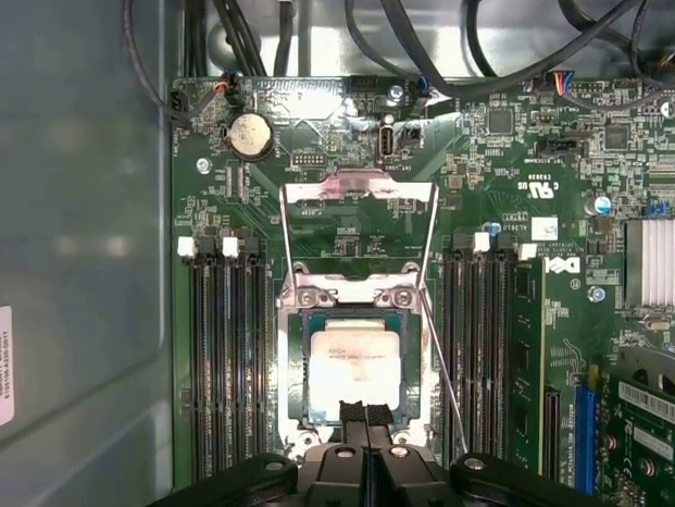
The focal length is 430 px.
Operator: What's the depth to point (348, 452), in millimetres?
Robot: 116
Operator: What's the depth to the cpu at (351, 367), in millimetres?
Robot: 207
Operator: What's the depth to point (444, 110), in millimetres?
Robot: 214
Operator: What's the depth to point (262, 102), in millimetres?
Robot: 215
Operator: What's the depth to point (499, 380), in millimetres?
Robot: 212
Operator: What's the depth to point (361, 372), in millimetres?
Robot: 207
